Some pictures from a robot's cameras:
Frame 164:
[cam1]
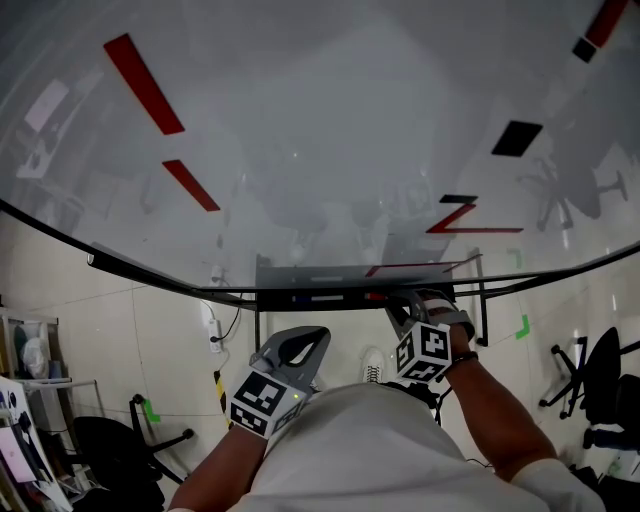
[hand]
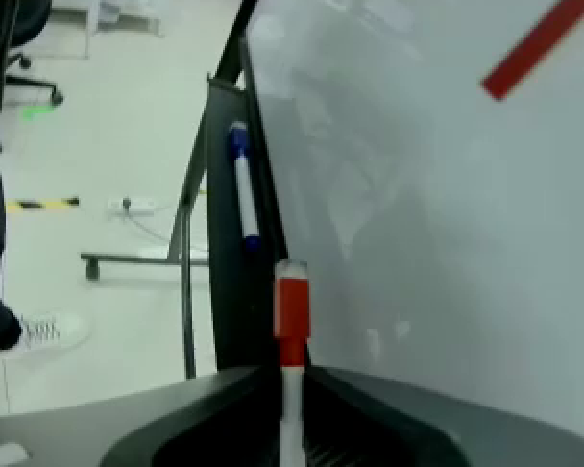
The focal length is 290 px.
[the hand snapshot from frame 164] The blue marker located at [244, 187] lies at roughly eight inches from the camera.
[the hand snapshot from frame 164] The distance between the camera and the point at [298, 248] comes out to six inches.
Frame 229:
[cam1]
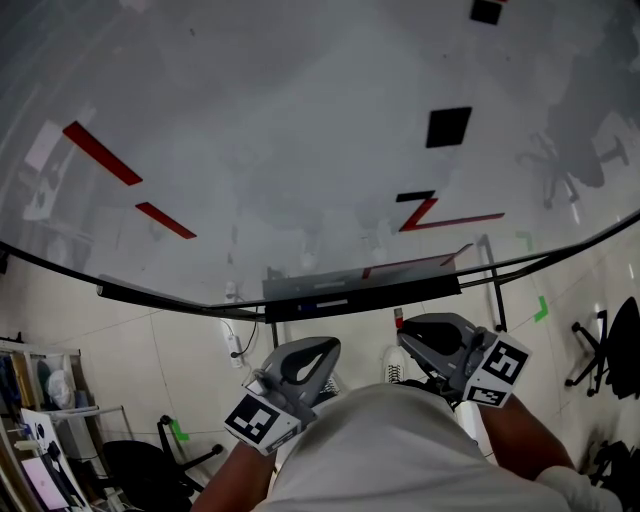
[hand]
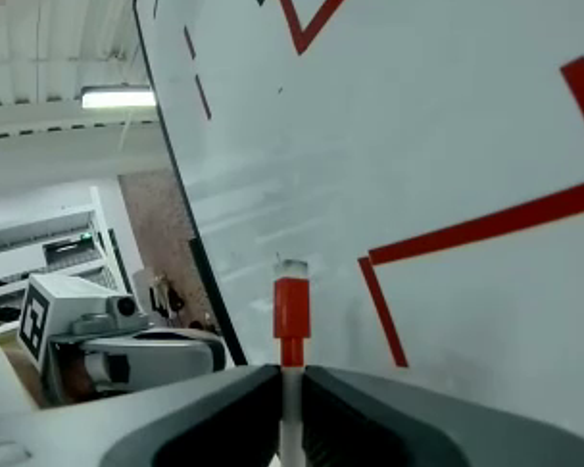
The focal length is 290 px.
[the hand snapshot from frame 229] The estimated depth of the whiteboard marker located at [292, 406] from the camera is four inches.
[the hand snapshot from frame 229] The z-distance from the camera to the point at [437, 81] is four inches.
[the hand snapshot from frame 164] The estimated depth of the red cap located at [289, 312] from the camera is four inches.
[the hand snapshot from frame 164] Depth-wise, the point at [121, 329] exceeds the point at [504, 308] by thirty-one inches.
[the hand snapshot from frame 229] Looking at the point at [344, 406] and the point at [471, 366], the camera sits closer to the point at [344, 406].
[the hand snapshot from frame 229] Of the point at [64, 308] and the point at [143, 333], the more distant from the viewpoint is the point at [143, 333].
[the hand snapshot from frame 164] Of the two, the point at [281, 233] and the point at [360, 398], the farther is the point at [281, 233].
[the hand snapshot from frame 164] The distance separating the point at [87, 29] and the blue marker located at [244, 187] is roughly seventy-two inches.
